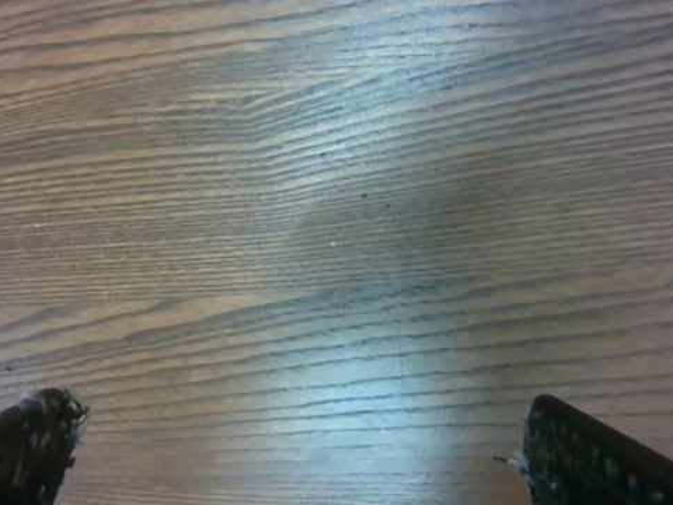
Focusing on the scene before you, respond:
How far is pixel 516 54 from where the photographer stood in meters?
0.175

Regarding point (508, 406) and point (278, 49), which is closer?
point (278, 49)

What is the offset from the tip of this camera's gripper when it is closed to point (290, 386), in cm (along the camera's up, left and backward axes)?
(-3.4, 1.7, -13.6)

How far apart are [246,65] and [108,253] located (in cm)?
11.8

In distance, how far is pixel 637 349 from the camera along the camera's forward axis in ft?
0.651

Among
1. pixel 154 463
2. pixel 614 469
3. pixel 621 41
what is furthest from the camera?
pixel 154 463

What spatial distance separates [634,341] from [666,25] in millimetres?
121

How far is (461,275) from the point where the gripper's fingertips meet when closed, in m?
0.125

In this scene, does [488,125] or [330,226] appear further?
[330,226]

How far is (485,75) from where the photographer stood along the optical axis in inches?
7.01

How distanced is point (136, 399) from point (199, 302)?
0.077 meters

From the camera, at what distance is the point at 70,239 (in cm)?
22.8

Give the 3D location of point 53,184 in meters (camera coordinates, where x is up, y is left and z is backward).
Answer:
(0.035, 0.144, -0.221)

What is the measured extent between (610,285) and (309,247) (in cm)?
12.7

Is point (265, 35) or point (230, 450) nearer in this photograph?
point (265, 35)

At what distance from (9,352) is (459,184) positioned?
0.269m

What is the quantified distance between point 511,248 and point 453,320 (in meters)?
0.040

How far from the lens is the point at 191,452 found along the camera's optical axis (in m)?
0.254

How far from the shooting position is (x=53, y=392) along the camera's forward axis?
259 mm

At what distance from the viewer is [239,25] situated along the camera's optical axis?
18.7 cm

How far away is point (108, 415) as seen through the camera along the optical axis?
0.844 ft

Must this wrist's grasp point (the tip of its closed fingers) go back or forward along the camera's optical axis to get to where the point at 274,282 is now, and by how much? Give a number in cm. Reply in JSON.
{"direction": "forward", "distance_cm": 12.2}

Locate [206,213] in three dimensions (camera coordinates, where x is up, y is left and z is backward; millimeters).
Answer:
(18, 62, -212)

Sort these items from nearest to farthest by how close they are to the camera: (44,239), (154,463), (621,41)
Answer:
1. (621,41)
2. (44,239)
3. (154,463)

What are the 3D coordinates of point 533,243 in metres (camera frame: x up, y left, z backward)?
(0.004, -0.081, -0.193)

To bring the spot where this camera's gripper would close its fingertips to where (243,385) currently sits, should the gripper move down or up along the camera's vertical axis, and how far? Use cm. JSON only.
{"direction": "down", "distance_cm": 3.5}

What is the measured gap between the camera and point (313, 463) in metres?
0.242
